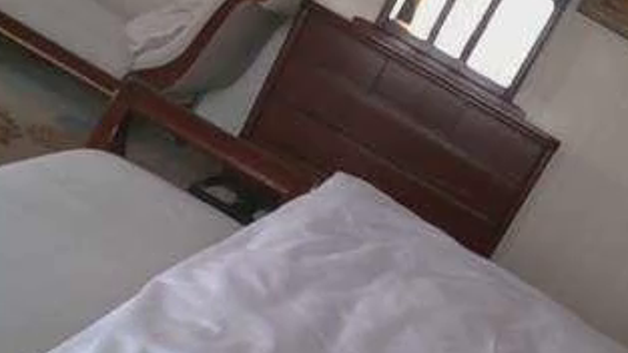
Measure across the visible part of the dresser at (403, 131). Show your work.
Real size ≈ 112.5 cm
Opposite edges: (275, 64), (525, 196)
Size in pixels = √((525 - 275)² + (196 - 64)²) = 283 px
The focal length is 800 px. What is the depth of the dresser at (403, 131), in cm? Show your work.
Depth = focal length · real size / size in pixels = 800 · 112.5 / 283 = 318.0 cm
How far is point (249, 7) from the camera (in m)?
2.881
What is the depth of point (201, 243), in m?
1.473
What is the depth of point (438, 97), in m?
3.110
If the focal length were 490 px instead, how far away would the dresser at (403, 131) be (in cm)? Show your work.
Depth = focal length · real size / size in pixels = 490 · 112.5 / 283 = 194.8 cm
